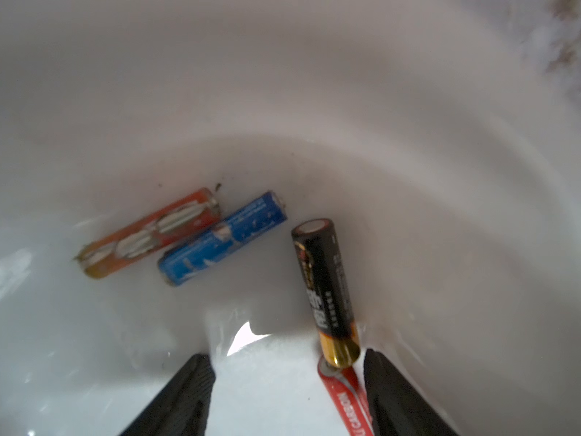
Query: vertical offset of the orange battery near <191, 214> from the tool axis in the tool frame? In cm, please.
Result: up 6
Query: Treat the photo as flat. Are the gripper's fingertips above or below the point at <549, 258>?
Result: below
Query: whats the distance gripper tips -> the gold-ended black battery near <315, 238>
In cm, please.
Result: 5
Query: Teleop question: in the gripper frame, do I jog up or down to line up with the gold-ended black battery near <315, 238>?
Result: up
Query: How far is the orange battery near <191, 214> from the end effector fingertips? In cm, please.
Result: 6
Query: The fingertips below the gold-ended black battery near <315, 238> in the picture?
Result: yes
